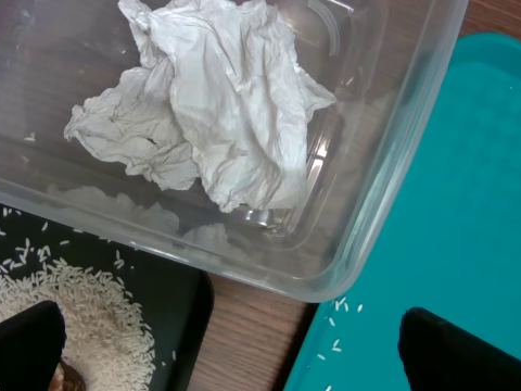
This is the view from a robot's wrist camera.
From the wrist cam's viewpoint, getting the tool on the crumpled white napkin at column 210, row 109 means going up.
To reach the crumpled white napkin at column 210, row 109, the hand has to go left.
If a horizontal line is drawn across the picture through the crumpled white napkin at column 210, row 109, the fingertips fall below it.
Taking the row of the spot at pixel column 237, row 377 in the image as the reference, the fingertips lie above it.
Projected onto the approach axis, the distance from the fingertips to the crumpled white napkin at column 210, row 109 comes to 5.6 inches.
